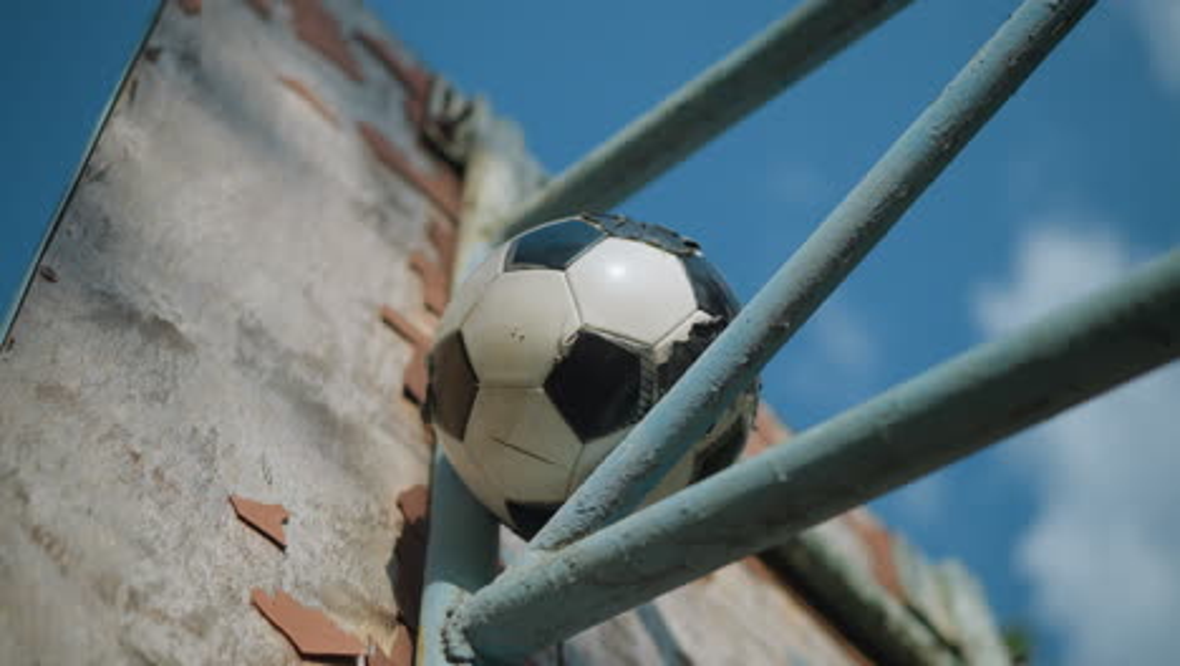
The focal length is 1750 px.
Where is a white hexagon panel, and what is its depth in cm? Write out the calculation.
Pixel: (631, 288)
Edge pixels: (568, 271), (694, 309)
Size in the image = sqrt((694 - 568)**2 + (309 - 271)**2) = 132 px
Real size ~ 8.7 cm
Distance = focal length * real size / size in the image = 1750 * 8.7 / 132 = 115.3 cm
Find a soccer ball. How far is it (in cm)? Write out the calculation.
Pixel: (573, 359)
Edge pixels: (452, 465), (699, 251)
Size in the image = sqrt((699 - 452)**2 + (465 - 251)**2) = 327 px
Real size ~ 21.6 cm
Distance = focal length * real size / size in the image = 1750 * 21.6 / 327 = 115.6 cm
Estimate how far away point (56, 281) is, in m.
1.111
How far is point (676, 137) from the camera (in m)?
1.413
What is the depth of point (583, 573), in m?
1.009
